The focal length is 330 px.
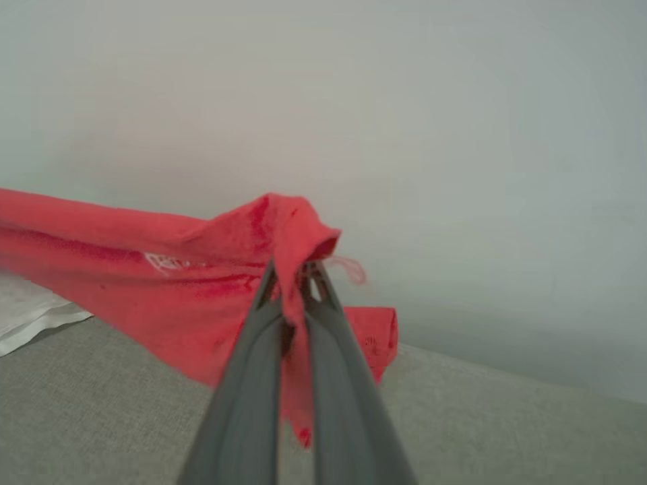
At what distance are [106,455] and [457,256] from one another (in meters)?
0.344

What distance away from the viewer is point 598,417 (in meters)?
0.259

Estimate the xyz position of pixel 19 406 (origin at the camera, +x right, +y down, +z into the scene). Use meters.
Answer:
(-0.199, 0.109, 0.190)

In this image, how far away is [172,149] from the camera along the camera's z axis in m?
0.335

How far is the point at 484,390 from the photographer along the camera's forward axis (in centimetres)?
26.2

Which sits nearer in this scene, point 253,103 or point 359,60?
point 359,60

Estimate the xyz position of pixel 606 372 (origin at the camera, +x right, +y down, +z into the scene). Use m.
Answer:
(0.350, 0.161, 0.430)

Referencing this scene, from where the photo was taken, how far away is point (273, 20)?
9.70 inches

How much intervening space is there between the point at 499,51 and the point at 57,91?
0.412m

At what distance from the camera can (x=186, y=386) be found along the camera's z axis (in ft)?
0.723

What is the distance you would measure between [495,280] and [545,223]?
8.2 centimetres

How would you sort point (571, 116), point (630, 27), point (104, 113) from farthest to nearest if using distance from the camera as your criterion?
point (104, 113) > point (571, 116) > point (630, 27)

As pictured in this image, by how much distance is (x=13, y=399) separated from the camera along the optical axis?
0.192 m

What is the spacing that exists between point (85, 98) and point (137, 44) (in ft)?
0.317

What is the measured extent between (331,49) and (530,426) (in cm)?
31.1

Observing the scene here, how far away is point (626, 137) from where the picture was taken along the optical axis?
262mm

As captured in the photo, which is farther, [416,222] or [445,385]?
[416,222]

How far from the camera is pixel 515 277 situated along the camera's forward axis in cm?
36.7

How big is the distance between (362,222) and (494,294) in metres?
0.172

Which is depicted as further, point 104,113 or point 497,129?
point 104,113

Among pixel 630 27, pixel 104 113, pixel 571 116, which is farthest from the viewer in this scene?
pixel 104 113

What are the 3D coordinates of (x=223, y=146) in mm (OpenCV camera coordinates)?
(-101, -97, 323)

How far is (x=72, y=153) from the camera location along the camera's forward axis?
362 millimetres
